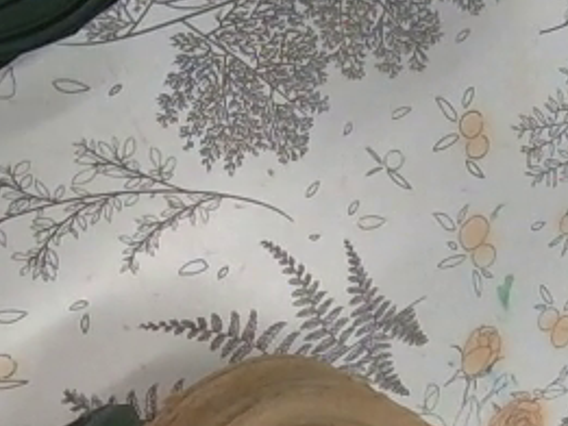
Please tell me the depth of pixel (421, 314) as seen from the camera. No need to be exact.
Roughly 29 cm.
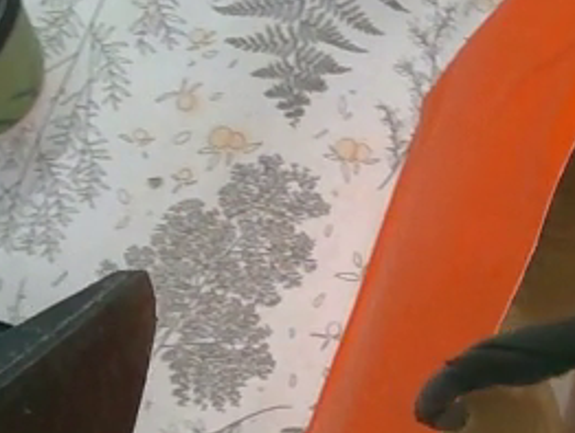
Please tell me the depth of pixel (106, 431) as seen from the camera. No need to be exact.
Roughly 13 cm.
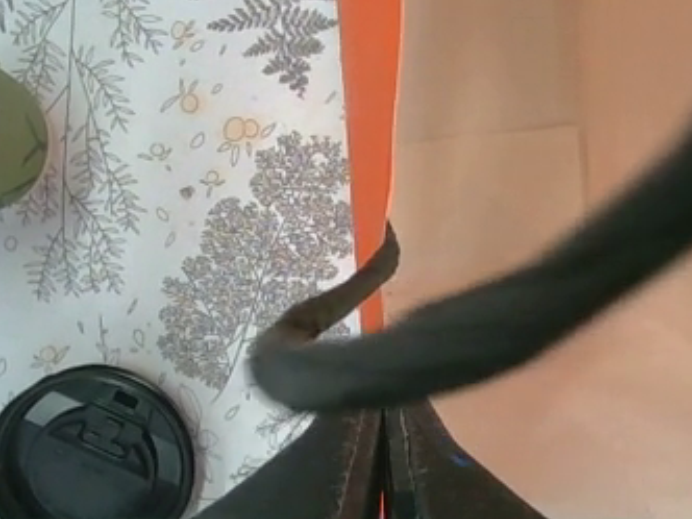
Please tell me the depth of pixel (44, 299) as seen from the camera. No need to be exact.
Roughly 40 cm.
